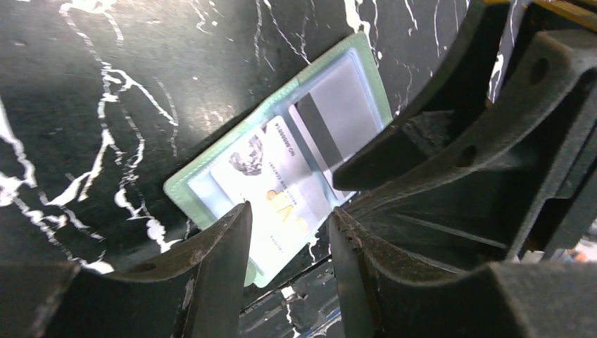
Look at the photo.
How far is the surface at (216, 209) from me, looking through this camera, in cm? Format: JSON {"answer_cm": 18.0}
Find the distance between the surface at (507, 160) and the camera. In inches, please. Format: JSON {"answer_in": 4.1}
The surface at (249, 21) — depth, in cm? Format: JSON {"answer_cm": 16.5}
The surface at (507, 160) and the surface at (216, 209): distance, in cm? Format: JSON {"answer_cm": 14.4}
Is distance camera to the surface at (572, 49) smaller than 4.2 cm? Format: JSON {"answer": false}
